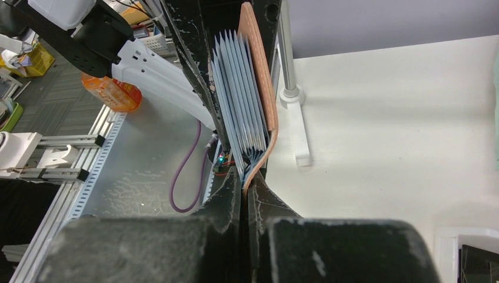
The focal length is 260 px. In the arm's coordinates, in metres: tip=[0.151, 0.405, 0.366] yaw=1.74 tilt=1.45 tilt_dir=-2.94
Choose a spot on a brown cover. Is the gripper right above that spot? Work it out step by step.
Brown cover: pixel (248, 26)
Where the gripper would land: (245, 171)
Gap right in the image ≈ 0.021 m
Gap up in the image ≈ 0.040 m
Image right, in the arm's axes = (cos(yaw), sin(yaw)) = (cos(1.74), sin(1.74)) = (-0.168, 0.986)
Image up, in the arm's axes = (-sin(yaw), cos(yaw)) = (-0.986, -0.168)
Move = gap right × image right + gap up × image up = 0.021 × (-0.168, 0.986) + 0.040 × (-0.986, -0.168) = (-0.043, 0.014) m
Target = tip + move = (0.151, 0.405) + (-0.043, 0.014) = (0.108, 0.419) m
Distance to move = √((-0.043)² + 0.014²) = 0.045 m
Lined up (within 0.02 m)? 0.045 ≥ 0.02, so no
